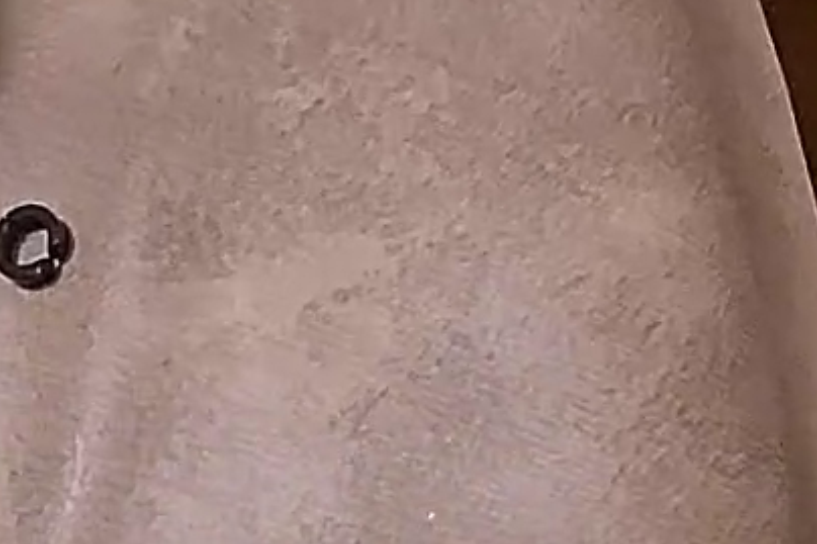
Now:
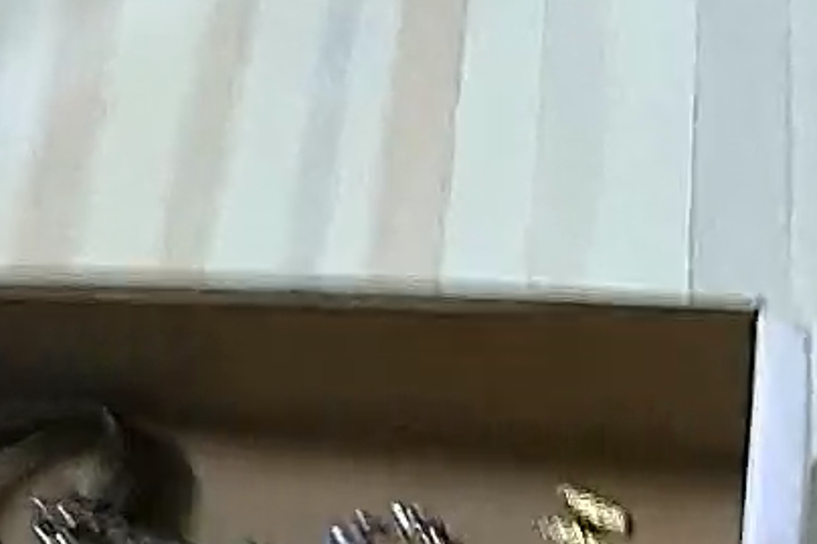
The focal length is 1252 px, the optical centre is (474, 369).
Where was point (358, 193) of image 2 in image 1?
out of view
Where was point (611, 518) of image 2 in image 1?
out of view
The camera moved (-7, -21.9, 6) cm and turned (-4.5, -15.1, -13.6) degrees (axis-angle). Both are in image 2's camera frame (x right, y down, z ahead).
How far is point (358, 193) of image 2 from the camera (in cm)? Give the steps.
Match in image 1: out of view, so can't triangulate
Estimated depth ~ 23.6 cm
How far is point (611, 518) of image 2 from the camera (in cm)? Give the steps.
Match in image 1: out of view, so can't triangulate
Estimated depth ~ 20.2 cm
